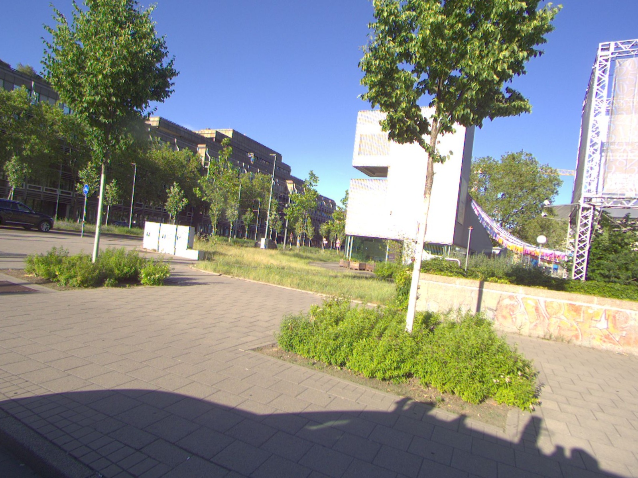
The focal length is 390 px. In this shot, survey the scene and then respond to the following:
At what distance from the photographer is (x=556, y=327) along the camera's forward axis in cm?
771

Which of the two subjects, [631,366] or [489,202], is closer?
[631,366]

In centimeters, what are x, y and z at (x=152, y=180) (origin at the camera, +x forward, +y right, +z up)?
(6737, -2880, 971)

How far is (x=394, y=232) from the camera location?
33.9 meters

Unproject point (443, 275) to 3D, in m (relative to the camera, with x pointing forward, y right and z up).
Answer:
(8.96, 2.81, -0.79)

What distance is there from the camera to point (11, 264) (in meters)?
9.30

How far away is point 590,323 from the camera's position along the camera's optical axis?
7.48 m

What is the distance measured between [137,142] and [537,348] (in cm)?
903

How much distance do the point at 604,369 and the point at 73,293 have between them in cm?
874

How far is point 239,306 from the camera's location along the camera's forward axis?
741cm

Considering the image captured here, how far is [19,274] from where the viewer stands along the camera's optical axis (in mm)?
8368

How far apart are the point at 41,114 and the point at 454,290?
6252cm

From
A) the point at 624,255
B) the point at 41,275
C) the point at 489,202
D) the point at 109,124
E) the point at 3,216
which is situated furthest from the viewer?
the point at 489,202

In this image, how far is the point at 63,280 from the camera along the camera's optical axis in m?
7.36

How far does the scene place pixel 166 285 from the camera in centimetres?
882

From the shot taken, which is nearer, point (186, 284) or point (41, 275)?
point (41, 275)

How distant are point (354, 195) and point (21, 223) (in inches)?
981

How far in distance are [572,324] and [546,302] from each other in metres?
0.56

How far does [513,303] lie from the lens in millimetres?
8091

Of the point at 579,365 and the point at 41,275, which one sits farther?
the point at 41,275

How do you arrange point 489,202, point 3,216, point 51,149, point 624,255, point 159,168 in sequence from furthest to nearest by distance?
1. point 489,202
2. point 159,168
3. point 51,149
4. point 3,216
5. point 624,255

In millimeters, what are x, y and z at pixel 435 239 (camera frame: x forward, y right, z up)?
(32301, 9426, -45)

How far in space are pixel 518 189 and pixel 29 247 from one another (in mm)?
67024
